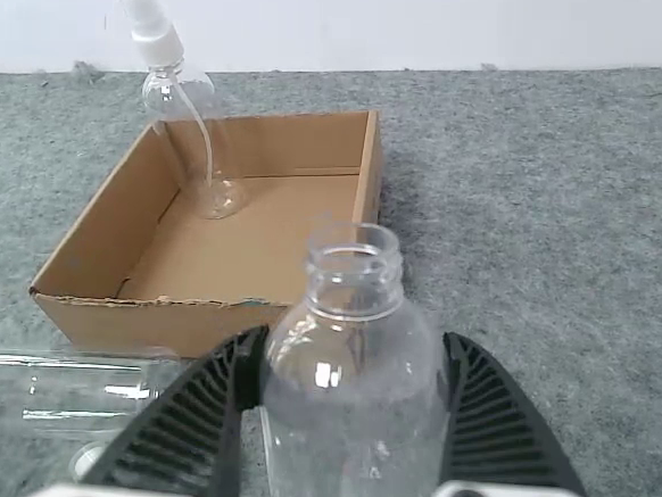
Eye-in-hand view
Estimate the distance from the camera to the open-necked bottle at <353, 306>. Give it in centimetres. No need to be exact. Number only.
11
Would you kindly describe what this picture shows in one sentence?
A gripper with black fingers holds a clear, open bottle in front of a shallow cardboard box containing a spray bottle, with another clear bottle lying to the left on a grey carpet-like surface.
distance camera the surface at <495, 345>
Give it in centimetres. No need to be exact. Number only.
25
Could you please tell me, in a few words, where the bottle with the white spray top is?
In the cardboard box
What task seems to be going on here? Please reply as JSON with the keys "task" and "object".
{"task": "picking up or moving bottles, possibly to pack them into a box", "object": "clear plastic bottle"}
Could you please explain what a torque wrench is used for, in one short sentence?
It is used to tighten a nut or bolt to a specific torque.
